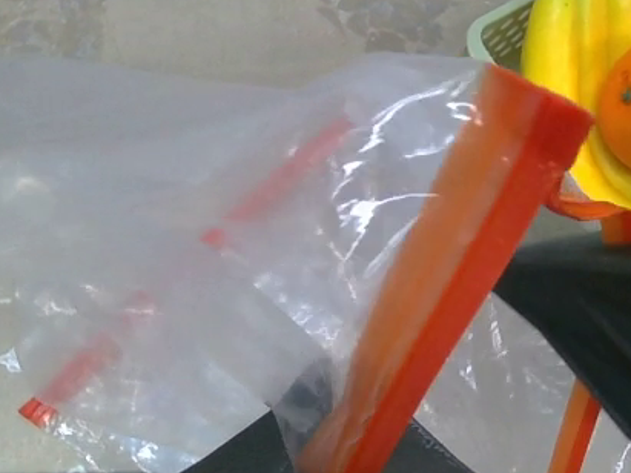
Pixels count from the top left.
Tell me the distance from the camera to the bag at (x=108, y=206).
roughly 32.2 cm
Is the surface at (x=235, y=0) nearer to the camera than the surface at (x=605, y=165), or the other way round?
the surface at (x=605, y=165)
does the surface at (x=126, y=380) exceed 40 cm in distance from the camera
no
How much more remote from the camera is the surface at (x=95, y=37) than the surface at (x=399, y=386)?
roughly 29.1 cm
How far off is the surface at (x=453, y=432) from whoever took this picture?
roughly 34.0 cm
How far back from the lens is the surface at (x=25, y=31)?
roughly 35.6 cm
Taking depth into account, what's the distance between the surface at (x=453, y=432) and the bag at (x=108, y=206)?
roughly 22.9 cm
